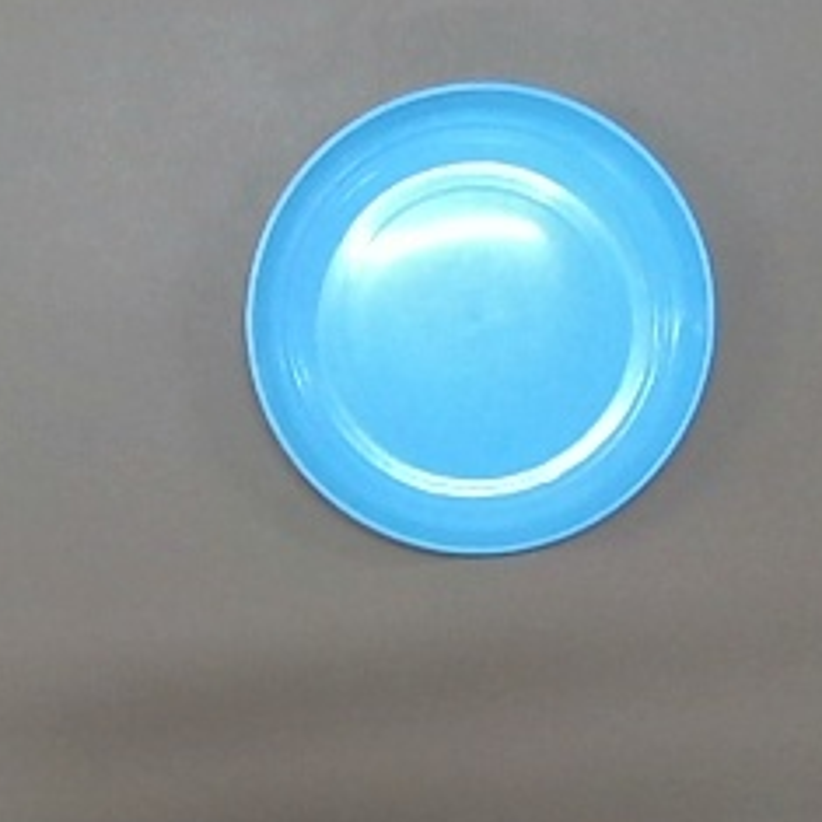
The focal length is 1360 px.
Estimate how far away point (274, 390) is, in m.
0.575
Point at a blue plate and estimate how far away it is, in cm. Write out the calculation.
Location: (480, 320)
Endpoints: (246, 318), (711, 318)
Apparent span = 711 - 246 = 465 px
Physical span ~ 19.7 cm
Distance from the camera = focal length * physical span / apparent span = 1360 * 19.7 / 465 = 57.6 cm
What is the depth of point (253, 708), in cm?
60.9
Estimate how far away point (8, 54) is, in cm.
57.4
